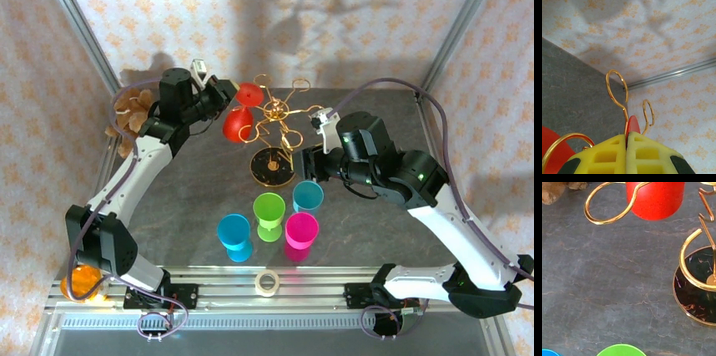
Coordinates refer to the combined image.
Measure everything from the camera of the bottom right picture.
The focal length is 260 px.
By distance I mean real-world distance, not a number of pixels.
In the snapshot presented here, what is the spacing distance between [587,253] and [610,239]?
6.1cm

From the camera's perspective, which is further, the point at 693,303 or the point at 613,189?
the point at 613,189

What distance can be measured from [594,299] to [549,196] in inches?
11.39

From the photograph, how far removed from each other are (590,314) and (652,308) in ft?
0.427

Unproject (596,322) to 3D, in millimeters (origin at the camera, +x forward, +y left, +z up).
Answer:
(511, 66, -109)

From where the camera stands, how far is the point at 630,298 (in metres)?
0.516

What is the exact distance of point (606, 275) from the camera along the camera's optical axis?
0.557 m

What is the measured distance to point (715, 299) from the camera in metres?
0.447

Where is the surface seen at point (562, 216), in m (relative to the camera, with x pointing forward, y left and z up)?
(0.686, 0.182, 0.143)

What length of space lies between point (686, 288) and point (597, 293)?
185 mm

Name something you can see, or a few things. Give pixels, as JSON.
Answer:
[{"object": "red glass", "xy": [655, 199]}]

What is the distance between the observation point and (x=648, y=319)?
48.6 cm

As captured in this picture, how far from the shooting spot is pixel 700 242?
1.738 feet

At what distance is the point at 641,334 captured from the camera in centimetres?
47.5

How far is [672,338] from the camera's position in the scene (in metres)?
0.456

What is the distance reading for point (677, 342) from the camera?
0.451 metres

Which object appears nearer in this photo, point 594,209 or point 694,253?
point 694,253

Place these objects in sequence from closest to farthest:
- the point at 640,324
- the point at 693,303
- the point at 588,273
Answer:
1. the point at 693,303
2. the point at 640,324
3. the point at 588,273
